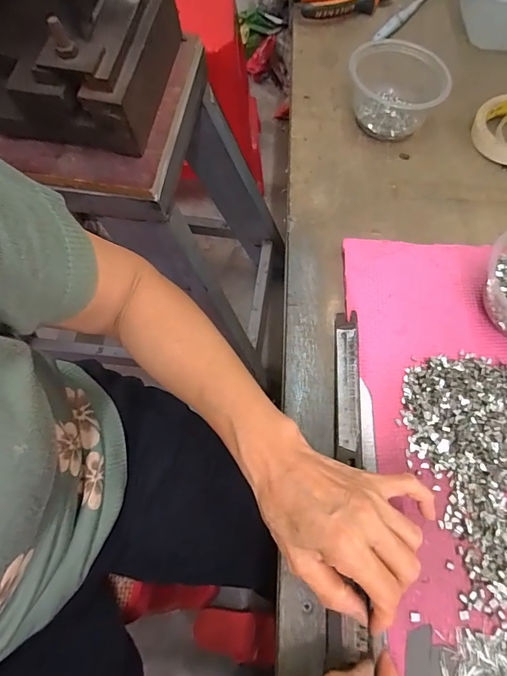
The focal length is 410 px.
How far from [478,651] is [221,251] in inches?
43.70

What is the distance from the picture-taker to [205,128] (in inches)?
28.84

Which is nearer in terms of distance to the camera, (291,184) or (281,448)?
(281,448)

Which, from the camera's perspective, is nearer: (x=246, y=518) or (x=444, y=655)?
(x=444, y=655)

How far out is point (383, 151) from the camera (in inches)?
18.66

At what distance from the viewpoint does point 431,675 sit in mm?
278

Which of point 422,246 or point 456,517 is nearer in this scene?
point 456,517

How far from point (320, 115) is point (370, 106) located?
0.206 feet

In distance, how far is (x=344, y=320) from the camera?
15.08 inches

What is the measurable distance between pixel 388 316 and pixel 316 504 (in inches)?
7.69

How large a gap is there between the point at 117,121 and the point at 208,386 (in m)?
0.35

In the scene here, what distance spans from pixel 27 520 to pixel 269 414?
0.565 ft

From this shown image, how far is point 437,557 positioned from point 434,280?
0.25 m

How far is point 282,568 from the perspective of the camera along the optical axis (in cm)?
32.5

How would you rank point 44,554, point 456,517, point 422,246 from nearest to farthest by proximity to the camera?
point 456,517, point 44,554, point 422,246

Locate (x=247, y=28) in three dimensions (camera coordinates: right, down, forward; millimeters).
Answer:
(3, -1049, 1373)

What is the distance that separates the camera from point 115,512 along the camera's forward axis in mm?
453

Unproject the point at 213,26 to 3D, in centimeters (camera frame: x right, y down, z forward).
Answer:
(-7.5, -72.2, 95.2)

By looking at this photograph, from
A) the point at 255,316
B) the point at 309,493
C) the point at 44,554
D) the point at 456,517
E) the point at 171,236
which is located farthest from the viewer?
the point at 255,316

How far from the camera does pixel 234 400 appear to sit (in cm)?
31.8

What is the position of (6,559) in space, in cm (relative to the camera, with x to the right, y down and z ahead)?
(-15.0, 14.0, 28.9)

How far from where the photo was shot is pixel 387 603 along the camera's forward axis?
247 mm

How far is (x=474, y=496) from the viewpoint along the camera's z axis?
0.31 m
